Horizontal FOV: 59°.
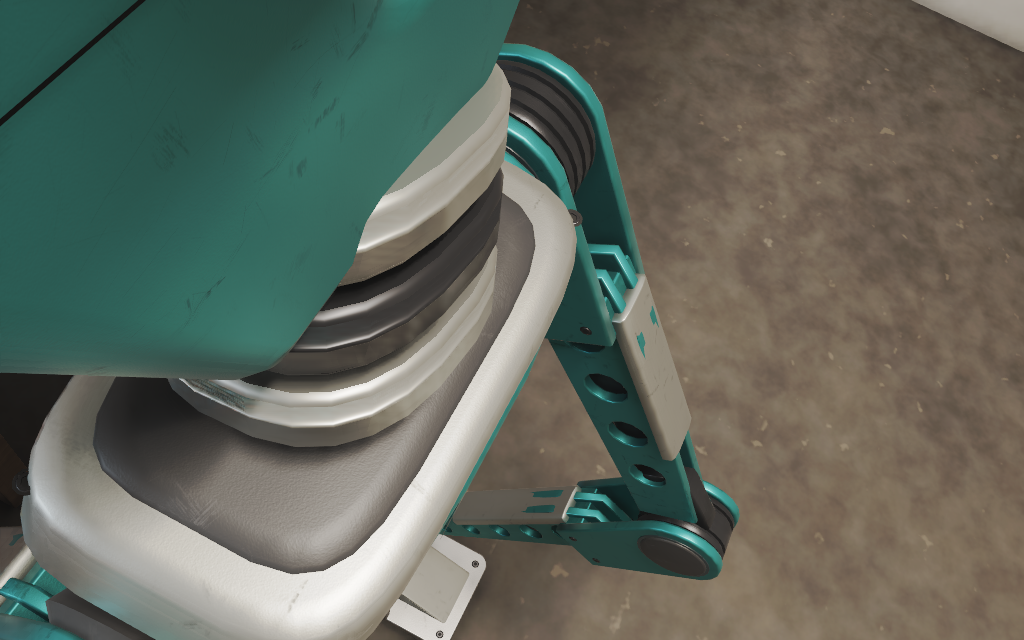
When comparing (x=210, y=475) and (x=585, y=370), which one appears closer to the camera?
(x=210, y=475)

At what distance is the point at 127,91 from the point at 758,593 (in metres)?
1.123

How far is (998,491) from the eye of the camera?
124.3 centimetres

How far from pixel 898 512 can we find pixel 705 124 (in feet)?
2.242

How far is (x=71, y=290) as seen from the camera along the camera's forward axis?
110 mm

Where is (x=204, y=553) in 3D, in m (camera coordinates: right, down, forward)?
(-0.089, 0.067, 0.260)

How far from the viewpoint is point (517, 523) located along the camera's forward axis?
799mm

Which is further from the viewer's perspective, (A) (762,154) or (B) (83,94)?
(A) (762,154)

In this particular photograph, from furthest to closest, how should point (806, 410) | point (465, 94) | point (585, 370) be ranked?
point (806, 410), point (585, 370), point (465, 94)

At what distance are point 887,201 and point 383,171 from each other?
1444mm

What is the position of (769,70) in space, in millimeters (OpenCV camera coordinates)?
(457, -443, 1596)

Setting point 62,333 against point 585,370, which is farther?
point 585,370

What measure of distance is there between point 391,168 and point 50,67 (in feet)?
0.413

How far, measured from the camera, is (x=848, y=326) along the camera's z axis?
1.340m

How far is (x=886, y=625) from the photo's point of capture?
111.6 cm

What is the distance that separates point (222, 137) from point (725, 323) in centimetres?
122.6

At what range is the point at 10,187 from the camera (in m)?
0.091

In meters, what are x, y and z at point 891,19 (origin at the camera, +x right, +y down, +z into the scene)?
(0.733, -0.580, 1.736)

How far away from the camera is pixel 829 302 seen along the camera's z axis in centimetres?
135.7

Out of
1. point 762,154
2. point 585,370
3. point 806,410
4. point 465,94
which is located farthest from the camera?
point 762,154

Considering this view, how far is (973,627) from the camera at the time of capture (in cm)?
113.6

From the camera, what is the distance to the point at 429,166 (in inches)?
8.95

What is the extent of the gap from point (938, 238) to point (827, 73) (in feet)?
1.216
